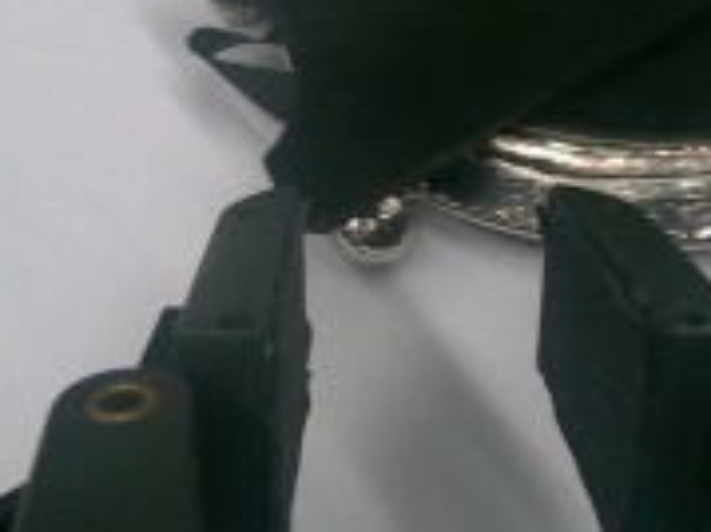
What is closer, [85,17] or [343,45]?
[343,45]

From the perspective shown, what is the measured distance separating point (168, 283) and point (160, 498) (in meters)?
0.084

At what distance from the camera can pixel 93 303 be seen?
0.139 m

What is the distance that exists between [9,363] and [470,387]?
0.071m

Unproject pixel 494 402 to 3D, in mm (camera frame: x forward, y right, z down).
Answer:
(127, 20, 20)

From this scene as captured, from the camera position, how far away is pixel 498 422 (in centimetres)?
12.6

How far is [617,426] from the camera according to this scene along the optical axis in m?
0.076

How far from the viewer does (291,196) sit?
0.094m

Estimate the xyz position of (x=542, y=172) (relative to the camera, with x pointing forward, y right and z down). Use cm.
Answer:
(13.3, 2.9, -1.5)

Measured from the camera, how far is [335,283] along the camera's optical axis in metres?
0.137

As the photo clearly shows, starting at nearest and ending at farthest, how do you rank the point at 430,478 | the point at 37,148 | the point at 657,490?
the point at 657,490, the point at 430,478, the point at 37,148

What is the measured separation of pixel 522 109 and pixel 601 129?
14 millimetres

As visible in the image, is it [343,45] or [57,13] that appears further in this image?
[57,13]

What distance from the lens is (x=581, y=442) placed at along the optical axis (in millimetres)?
85

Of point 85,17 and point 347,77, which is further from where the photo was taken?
point 85,17

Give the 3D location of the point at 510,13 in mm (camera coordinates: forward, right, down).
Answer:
(135, 25, -40)

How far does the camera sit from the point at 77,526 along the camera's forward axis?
0.181ft

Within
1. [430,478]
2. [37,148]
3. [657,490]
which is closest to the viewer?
[657,490]

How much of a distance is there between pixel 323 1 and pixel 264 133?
25 millimetres

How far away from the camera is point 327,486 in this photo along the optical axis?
0.407ft

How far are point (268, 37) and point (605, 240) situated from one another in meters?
0.084

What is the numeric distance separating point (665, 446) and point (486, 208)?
0.217 feet

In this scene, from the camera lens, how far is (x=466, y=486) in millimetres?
123
